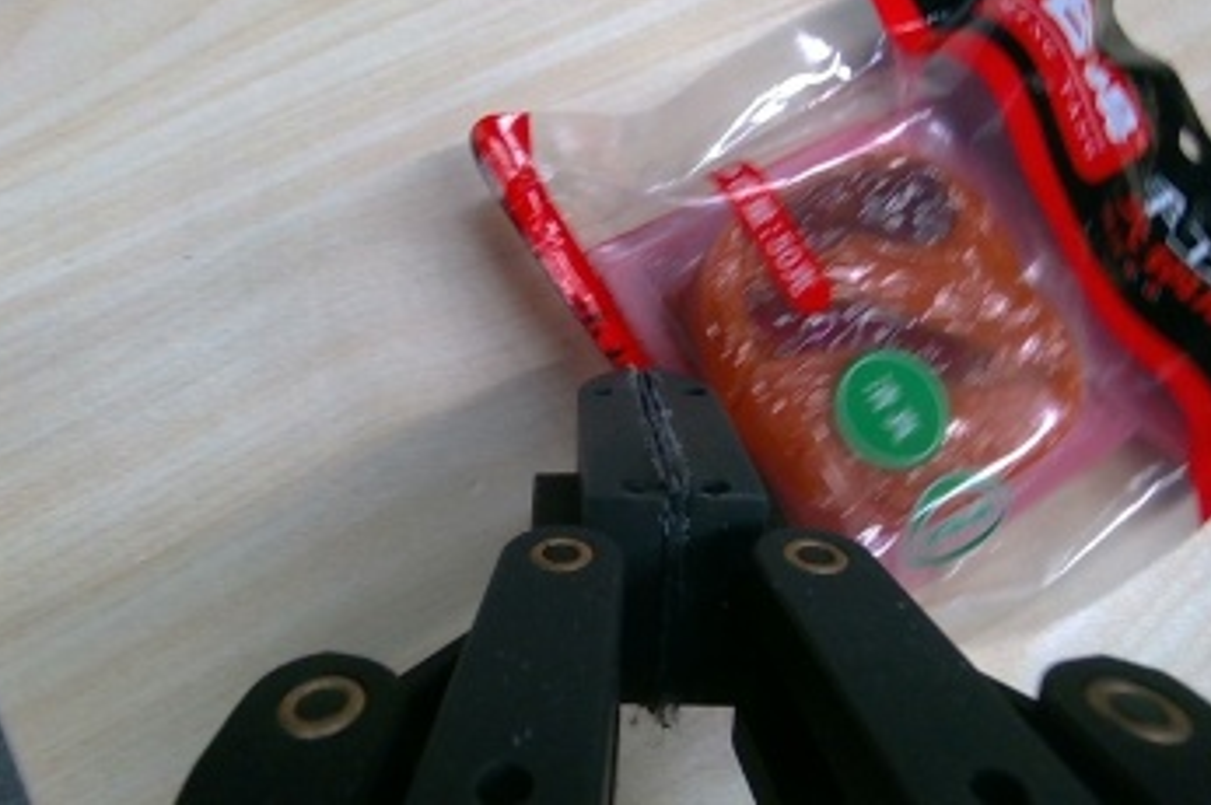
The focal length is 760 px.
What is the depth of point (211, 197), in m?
0.133
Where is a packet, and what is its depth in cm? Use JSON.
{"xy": [925, 232], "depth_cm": 13.0}
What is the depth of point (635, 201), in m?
0.128
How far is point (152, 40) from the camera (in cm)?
13.8
